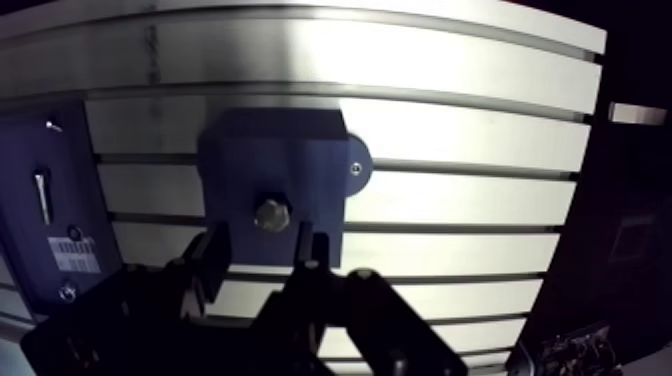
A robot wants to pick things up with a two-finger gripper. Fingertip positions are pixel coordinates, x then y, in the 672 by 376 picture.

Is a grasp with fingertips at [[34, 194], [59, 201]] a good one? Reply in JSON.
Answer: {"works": true}

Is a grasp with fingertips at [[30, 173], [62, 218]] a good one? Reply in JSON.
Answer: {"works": false, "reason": "slips"}

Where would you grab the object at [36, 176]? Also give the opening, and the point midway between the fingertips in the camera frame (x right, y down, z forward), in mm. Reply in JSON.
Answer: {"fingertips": [[32, 192], [60, 197]], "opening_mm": 31, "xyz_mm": [-235, -3, 251]}

